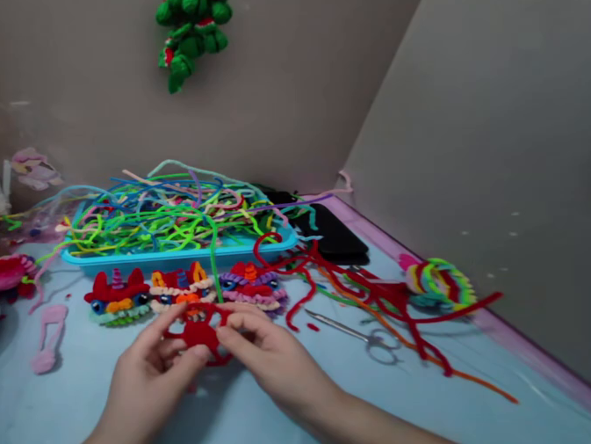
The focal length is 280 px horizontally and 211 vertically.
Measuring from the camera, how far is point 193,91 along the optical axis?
0.410 meters

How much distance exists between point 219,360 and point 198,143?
42.4 centimetres

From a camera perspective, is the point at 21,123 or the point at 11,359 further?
the point at 21,123

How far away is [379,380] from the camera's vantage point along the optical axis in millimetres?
369

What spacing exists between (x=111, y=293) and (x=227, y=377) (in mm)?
182

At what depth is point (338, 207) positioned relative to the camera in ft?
2.239

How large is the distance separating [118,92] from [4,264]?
383 millimetres

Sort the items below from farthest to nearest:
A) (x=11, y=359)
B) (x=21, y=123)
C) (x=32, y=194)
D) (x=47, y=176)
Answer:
(x=32, y=194), (x=47, y=176), (x=21, y=123), (x=11, y=359)

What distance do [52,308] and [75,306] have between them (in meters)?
0.031

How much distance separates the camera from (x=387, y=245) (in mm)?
601

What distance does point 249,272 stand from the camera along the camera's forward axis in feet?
1.274

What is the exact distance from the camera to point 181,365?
239mm

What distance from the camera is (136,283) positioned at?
0.337m

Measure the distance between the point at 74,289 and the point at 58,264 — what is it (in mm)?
73

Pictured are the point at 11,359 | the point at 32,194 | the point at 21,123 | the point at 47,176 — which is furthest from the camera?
the point at 32,194

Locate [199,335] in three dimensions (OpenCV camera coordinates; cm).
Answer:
(-9.0, 15.1, 27.0)

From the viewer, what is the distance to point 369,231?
63.1cm

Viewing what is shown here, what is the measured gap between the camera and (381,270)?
530 millimetres

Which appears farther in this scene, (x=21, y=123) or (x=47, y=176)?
(x=47, y=176)

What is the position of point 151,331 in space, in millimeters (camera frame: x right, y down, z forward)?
(-128, 139, 240)

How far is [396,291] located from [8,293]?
567mm

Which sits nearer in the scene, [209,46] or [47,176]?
[209,46]

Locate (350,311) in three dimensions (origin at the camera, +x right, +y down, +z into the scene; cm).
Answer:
(6.3, 15.8, 44.2)
